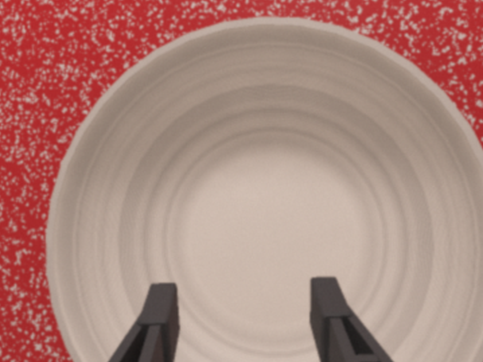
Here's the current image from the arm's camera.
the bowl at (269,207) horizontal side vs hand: Right.
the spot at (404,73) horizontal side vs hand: Right.
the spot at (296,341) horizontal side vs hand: Right.
